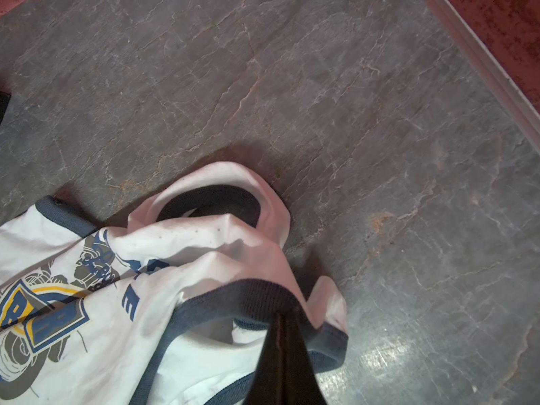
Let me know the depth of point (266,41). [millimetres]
240 mm.
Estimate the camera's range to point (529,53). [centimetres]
21.0 cm.
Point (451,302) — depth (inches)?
7.1 in.
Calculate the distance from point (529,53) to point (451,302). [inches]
9.6 in.
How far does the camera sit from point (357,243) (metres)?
0.198 m.
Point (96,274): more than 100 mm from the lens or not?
Yes.
